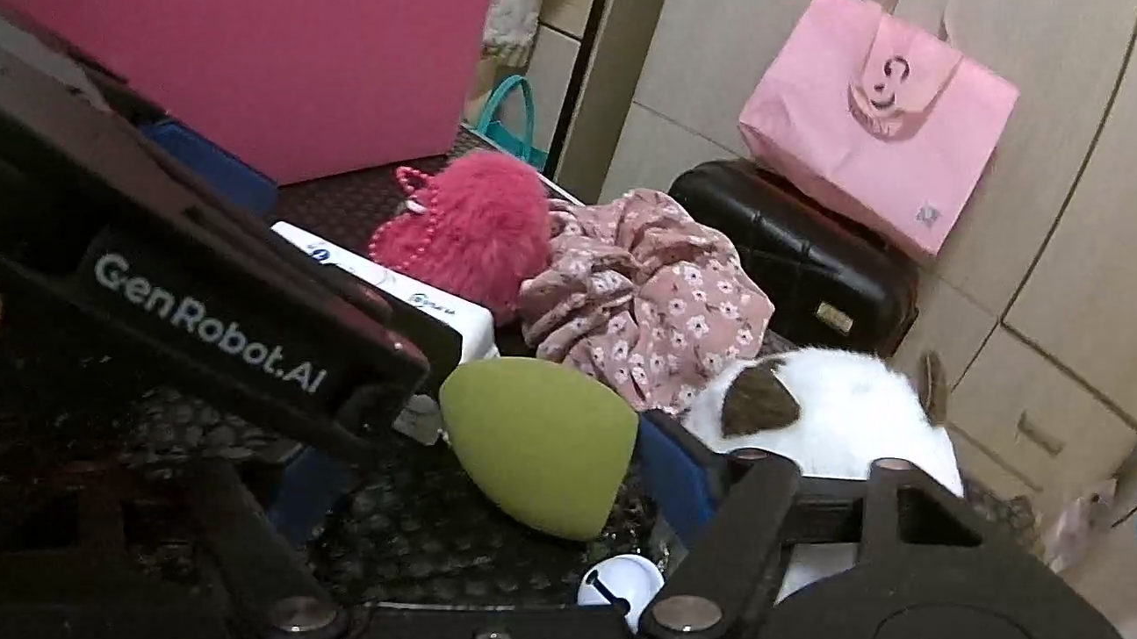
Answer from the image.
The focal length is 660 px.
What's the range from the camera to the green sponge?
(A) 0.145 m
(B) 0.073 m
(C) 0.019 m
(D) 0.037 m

(A) 0.145 m

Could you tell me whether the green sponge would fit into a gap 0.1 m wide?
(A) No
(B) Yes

(B) Yes

